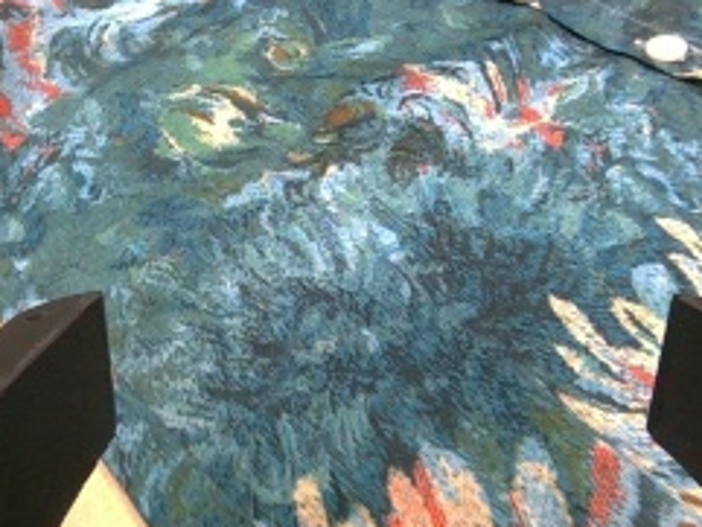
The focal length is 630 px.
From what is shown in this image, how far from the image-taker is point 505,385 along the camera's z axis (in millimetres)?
147

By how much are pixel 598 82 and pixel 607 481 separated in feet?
0.43

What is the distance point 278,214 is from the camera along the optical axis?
174mm

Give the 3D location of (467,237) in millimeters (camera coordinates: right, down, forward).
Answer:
(31, -7, 172)

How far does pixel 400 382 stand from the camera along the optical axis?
0.15 metres

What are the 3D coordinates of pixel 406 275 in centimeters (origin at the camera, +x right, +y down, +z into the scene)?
(1.4, 0.3, 16.4)

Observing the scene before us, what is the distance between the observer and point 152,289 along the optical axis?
0.16m

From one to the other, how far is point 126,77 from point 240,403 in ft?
0.40

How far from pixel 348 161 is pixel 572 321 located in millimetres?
76

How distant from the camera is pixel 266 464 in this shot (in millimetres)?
135

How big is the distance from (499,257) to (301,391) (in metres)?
0.06

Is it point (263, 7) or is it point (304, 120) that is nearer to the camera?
point (304, 120)

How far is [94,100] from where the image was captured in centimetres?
20.1

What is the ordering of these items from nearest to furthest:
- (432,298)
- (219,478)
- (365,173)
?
(219,478)
(432,298)
(365,173)

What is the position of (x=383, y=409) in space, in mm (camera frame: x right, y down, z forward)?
(7, 33, 143)

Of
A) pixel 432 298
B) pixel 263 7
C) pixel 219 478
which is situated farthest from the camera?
pixel 263 7

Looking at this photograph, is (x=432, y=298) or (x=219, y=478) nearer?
(x=219, y=478)

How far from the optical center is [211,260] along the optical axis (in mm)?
165

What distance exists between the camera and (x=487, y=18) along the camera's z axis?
22.8 centimetres

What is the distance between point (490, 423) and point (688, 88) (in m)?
0.14

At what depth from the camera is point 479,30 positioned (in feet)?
0.73

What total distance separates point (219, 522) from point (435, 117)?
132 mm

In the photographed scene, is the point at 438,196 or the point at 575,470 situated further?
the point at 438,196
